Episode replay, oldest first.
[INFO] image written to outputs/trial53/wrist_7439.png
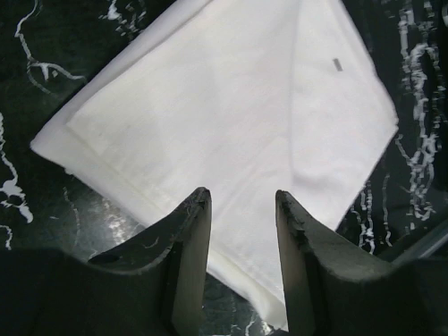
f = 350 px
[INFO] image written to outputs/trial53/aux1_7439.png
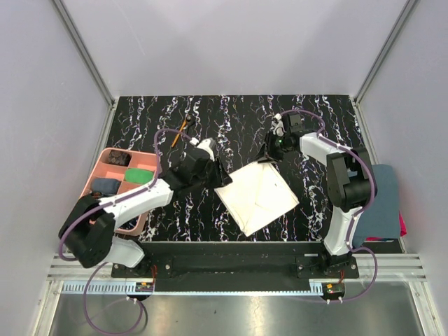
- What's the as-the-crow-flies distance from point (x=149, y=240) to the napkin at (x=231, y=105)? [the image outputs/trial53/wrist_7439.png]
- About 16.7 cm
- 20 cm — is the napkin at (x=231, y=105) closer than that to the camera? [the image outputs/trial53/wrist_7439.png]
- No
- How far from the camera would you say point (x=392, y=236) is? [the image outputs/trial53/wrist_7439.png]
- About 37.6 cm
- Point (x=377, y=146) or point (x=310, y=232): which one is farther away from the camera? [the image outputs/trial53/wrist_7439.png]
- Point (x=377, y=146)
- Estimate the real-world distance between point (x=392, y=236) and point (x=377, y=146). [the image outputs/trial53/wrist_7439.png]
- About 11.0 cm
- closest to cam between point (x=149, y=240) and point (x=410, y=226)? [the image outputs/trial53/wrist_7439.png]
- Point (x=149, y=240)
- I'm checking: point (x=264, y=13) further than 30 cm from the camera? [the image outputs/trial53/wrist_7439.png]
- No
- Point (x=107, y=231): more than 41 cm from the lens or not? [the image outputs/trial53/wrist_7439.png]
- No
